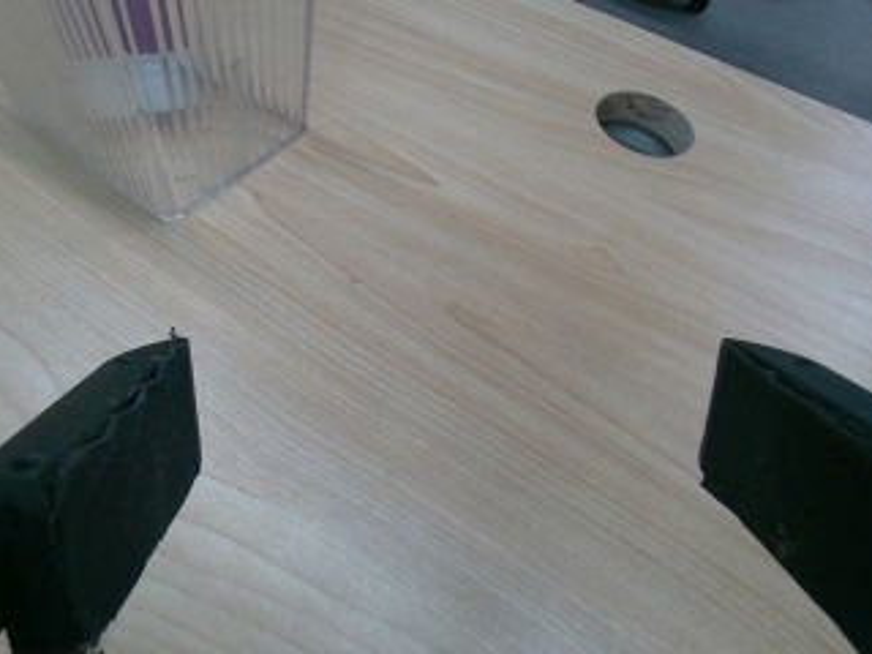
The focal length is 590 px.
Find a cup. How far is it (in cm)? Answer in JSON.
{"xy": [162, 83], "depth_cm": 18.0}
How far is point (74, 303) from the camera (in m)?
0.200
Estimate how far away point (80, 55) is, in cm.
17.7
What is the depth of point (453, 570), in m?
0.167
